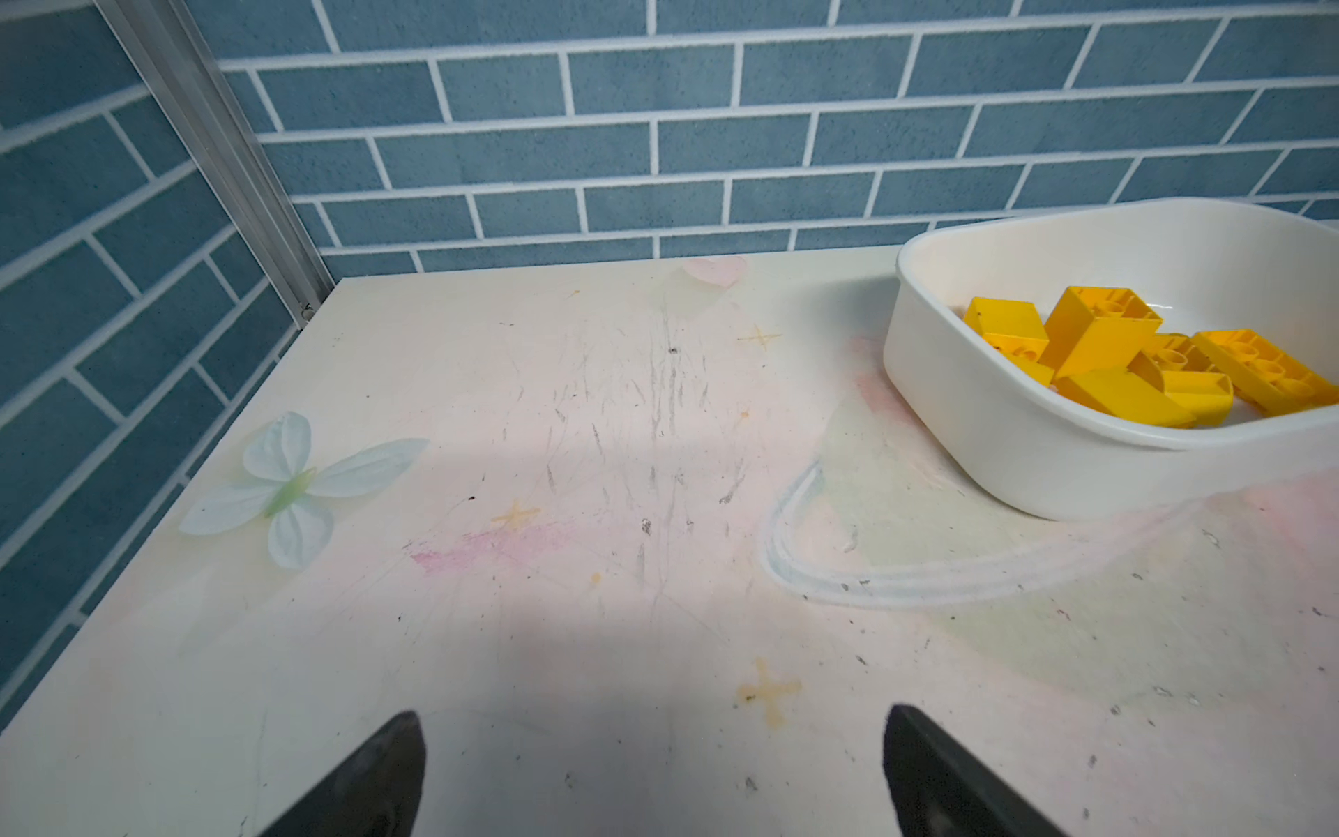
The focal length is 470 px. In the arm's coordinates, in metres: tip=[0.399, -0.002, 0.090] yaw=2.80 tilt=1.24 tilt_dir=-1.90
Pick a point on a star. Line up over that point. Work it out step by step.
Star: at (518, 515)
Where the gripper would land: (654, 817)
Gap right in the image ≈ -0.067 m
Gap up in the image ≈ 0.117 m
Image right, in the arm's axes = (cos(yaw), sin(yaw)) = (cos(2.80), sin(2.80)) = (-0.942, 0.335)
Image up, in the arm's axes = (-sin(yaw), cos(yaw)) = (-0.335, -0.942)
Move = gap right × image right + gap up × image up = -0.067 × (-0.942, 0.335) + 0.117 × (-0.335, -0.942) = (0.024, -0.133) m
Goal = tip + move = (0.399, -0.002) + (0.024, -0.133) = (0.423, -0.135) m
Length of the move = √(0.024² + (-0.133)²) = 0.135 m
Already lined up (within 0.02 m)? 0.135 ≥ 0.02, so no
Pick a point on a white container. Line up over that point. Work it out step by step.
White container: at (1043, 448)
Where the gripper would land: (654, 817)
Gap right in the image ≈ 0.159 m
Gap up in the image ≈ 0.104 m
Image right, in the arm's axes = (cos(yaw), sin(yaw)) = (cos(2.80), sin(2.80)) = (-0.942, 0.335)
Image up, in the arm's axes = (-sin(yaw), cos(yaw)) = (-0.335, -0.942)
Move = gap right × image right + gap up × image up = 0.159 × (-0.942, 0.335) + 0.104 × (-0.335, -0.942) = (-0.185, -0.045) m
Goal = tip + move = (0.399, -0.002) + (-0.185, -0.045) = (0.214, -0.047) m
Length of the move = √((-0.185)² + (-0.045)²) = 0.190 m
Already lined up (within 0.02 m)? 0.190 ≥ 0.02, so no
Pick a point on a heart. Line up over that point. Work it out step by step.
Heart: at (718, 271)
Where the gripper would land: (654, 817)
Gap right in the image ≈ 0.057 m
Gap up in the image ≈ 0.344 m
Image right, in the arm's axes = (cos(yaw), sin(yaw)) = (cos(2.80), sin(2.80)) = (-0.942, 0.335)
Image up, in the arm's axes = (-sin(yaw), cos(yaw)) = (-0.335, -0.942)
Move = gap right × image right + gap up × image up = 0.057 × (-0.942, 0.335) + 0.344 × (-0.335, -0.942) = (-0.169, -0.305) m
Goal = tip + move = (0.399, -0.002) + (-0.169, -0.305) = (0.230, -0.307) m
Length of the move = √((-0.169)² + (-0.305)²) = 0.349 m
Already lined up (within 0.02 m)? 0.349 ≥ 0.02, so no
